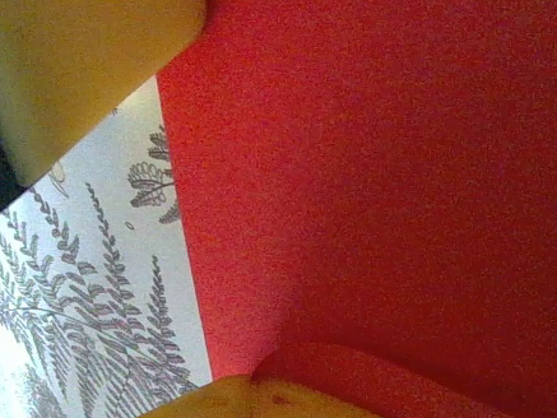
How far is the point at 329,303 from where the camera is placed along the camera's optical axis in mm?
83

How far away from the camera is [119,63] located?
6.4 cm

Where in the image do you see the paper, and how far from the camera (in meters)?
(407,134), 0.064 meters

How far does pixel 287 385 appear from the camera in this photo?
0.084 meters

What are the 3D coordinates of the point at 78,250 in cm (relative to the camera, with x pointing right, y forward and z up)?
(-5.8, 14.1, -1.2)

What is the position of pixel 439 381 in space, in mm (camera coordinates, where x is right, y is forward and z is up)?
(23, 74, -25)

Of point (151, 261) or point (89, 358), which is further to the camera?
point (89, 358)

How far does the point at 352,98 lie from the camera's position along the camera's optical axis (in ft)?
0.223

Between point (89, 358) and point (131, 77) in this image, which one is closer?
point (131, 77)

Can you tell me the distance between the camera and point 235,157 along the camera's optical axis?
0.282 feet

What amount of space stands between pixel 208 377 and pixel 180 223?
0.126ft

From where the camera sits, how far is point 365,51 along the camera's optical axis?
0.064 m

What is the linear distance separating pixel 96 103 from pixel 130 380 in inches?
4.23

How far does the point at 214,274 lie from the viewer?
10.0 centimetres

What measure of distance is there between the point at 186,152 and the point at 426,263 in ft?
0.160

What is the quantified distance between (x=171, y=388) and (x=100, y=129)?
0.069 m

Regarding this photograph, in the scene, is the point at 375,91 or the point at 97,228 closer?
the point at 375,91

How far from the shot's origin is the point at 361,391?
81 mm
